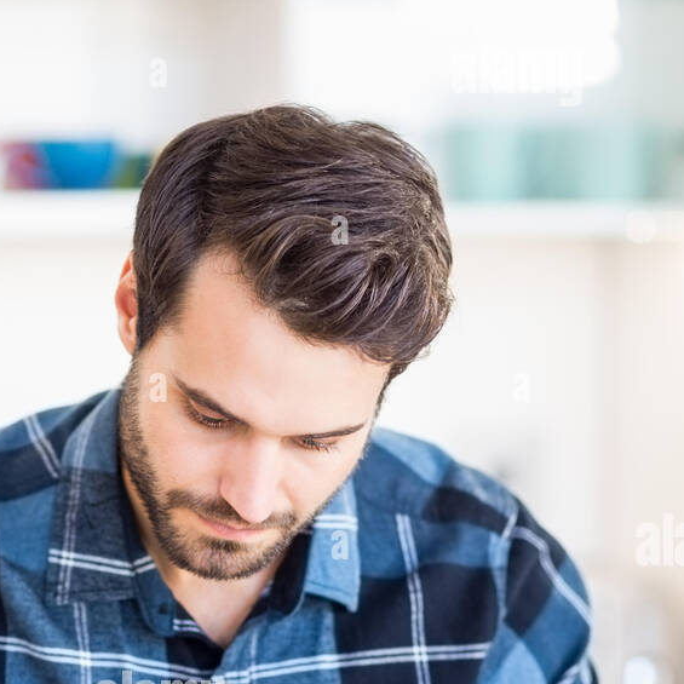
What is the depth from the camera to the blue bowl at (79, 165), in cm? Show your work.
Edge pixels: (37, 161), (123, 158)
Physical span parallel to the image plane ≈ 7.0 cm
Apparent span = sqrt((123 - 37)^2 + (161 - 158)^2) = 86 px
Focal length ≈ 3750 px
Distance from the camera = focal length * physical span / apparent span = 3750 * 7.0 / 86 = 305.2 cm
